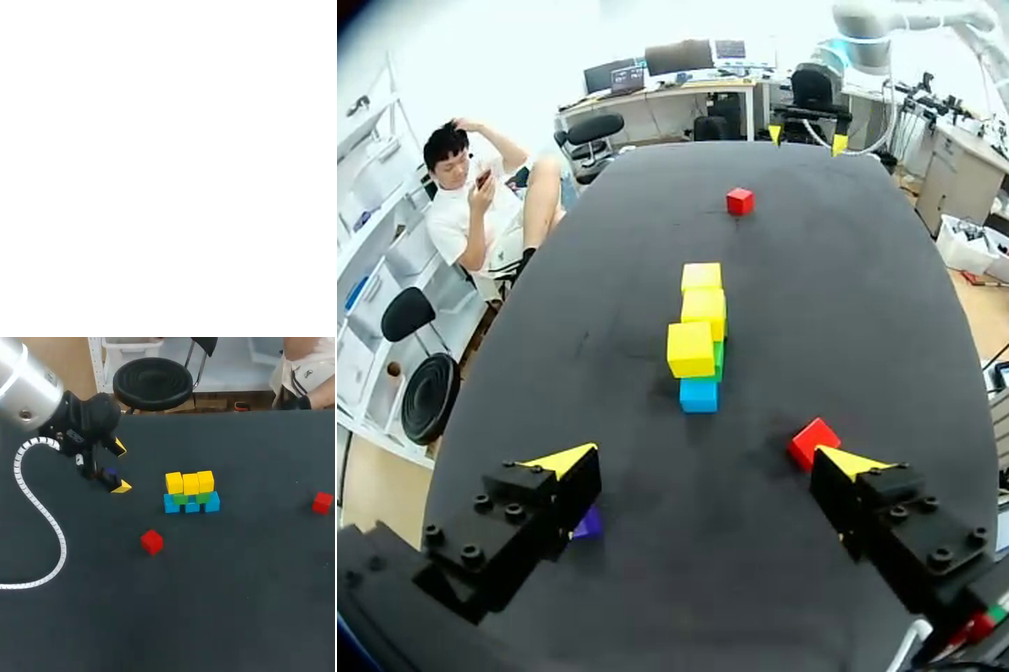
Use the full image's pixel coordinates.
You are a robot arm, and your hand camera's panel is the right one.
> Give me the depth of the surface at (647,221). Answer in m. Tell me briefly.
Looks like 0.457 m.
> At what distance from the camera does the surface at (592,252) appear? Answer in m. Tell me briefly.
Close to 0.438 m.
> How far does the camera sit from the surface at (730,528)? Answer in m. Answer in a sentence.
The depth is 0.202 m.
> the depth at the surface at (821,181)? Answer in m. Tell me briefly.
Roughly 0.463 m.
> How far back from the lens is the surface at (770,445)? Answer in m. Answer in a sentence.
The surface at (770,445) sits about 0.235 m away.
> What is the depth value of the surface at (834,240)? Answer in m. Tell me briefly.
0.363 m or so.
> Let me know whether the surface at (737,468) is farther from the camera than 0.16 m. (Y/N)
Y
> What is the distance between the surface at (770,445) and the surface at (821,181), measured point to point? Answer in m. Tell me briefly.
Roughly 0.500 m.
